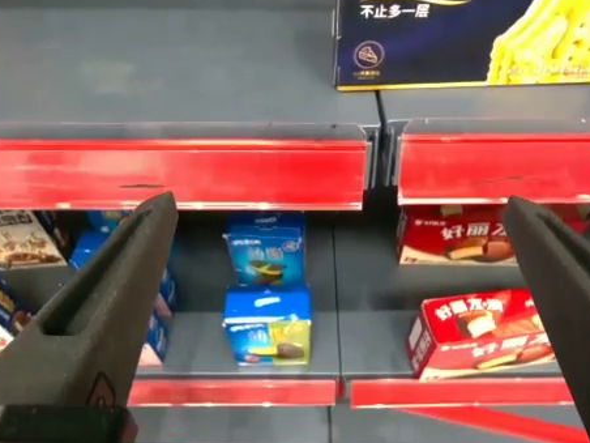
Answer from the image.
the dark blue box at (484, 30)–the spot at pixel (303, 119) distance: 4.3 inches.
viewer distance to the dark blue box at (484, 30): 8.8 inches.
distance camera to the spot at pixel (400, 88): 9.9 inches.
